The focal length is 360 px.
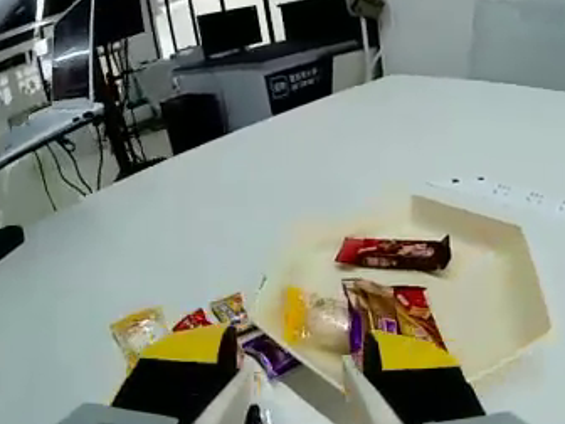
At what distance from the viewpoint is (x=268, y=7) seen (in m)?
3.847

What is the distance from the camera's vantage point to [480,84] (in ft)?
2.546

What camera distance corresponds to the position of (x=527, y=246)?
22.5 centimetres

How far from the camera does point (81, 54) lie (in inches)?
23.00

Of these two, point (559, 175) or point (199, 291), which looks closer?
point (199, 291)

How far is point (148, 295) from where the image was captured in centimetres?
31.6

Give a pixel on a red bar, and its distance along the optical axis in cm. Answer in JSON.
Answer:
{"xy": [394, 251], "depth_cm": 28.0}

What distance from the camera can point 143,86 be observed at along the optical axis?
14.245 feet

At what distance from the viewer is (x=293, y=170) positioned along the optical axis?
50.9 centimetres

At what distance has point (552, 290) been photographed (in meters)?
0.218

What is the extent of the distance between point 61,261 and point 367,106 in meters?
0.655

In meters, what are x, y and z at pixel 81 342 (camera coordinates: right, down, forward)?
(-0.178, 0.121, 0.266)

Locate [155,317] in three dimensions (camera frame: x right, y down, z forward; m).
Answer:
(-0.103, 0.088, 0.270)

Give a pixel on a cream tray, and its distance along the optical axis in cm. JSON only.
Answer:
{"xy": [523, 271], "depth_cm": 21.6}

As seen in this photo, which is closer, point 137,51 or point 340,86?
point 340,86

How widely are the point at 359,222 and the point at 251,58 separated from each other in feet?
7.614

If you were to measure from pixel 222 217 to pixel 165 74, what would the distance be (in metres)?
4.687

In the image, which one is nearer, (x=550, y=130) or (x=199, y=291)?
(x=199, y=291)

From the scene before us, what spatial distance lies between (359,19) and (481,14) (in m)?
1.707
